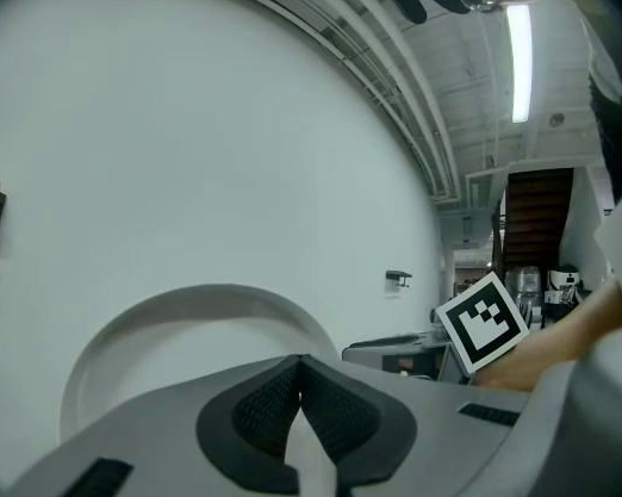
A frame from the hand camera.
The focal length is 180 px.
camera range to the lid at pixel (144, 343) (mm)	111
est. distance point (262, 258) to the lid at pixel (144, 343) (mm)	394
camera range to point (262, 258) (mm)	501
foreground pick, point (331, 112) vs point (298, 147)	point (298, 147)
